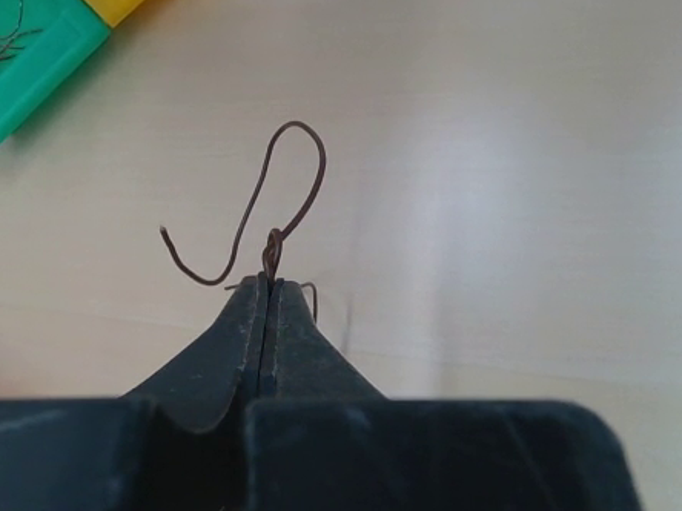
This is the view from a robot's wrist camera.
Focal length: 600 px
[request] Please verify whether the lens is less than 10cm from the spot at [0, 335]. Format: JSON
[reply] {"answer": false}
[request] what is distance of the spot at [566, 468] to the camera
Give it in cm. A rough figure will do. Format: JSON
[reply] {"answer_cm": 3}
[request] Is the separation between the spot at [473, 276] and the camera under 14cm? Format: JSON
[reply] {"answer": false}
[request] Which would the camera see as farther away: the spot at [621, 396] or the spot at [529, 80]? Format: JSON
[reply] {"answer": "spot at [529, 80]"}
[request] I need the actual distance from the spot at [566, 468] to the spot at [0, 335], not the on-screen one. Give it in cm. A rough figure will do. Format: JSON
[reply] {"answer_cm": 41}
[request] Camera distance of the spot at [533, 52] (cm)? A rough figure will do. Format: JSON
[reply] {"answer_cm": 31}
